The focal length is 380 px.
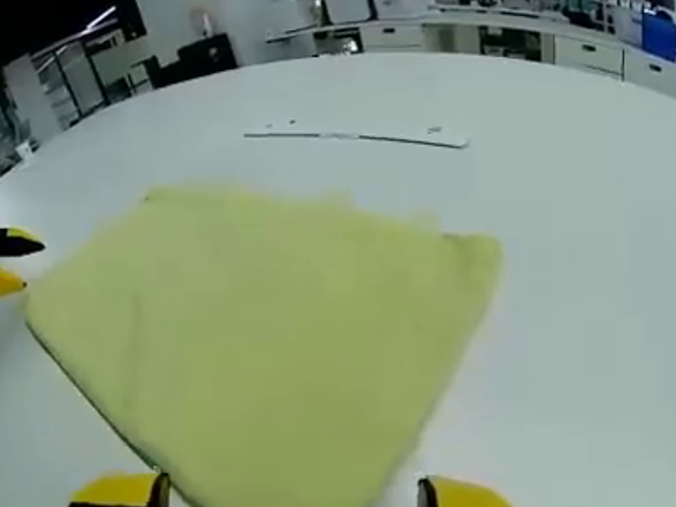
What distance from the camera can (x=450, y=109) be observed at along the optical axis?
1.541 ft

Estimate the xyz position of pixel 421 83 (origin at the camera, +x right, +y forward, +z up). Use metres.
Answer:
(0.153, 0.604, 0.301)

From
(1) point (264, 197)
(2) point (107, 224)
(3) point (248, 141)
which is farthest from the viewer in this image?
(3) point (248, 141)

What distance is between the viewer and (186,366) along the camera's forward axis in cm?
19.4

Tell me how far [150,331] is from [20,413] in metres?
0.12

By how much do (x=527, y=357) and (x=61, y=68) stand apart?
6.97 m

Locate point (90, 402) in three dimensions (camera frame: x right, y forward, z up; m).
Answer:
(-0.152, 0.182, -0.089)

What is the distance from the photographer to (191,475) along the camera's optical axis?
14.1cm

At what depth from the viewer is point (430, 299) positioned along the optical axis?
0.20 meters

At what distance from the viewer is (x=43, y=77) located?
4222mm

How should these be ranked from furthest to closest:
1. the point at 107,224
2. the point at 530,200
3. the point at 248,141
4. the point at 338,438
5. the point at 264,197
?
the point at 248,141, the point at 107,224, the point at 264,197, the point at 530,200, the point at 338,438

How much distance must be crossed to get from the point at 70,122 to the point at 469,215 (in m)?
6.68

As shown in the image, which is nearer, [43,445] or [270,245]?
[43,445]

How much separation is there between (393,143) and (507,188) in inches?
5.68

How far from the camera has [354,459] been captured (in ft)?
0.47

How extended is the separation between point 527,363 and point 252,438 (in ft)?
0.46

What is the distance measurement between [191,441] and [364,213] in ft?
0.66

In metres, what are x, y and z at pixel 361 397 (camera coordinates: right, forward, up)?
(0.012, 0.166, -0.066)

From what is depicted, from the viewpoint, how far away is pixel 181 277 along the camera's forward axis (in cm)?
26.2

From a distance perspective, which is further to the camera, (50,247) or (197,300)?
(50,247)

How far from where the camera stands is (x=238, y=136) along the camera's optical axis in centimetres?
51.6

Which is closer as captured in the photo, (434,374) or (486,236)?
(434,374)

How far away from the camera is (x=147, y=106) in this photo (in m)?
1.06
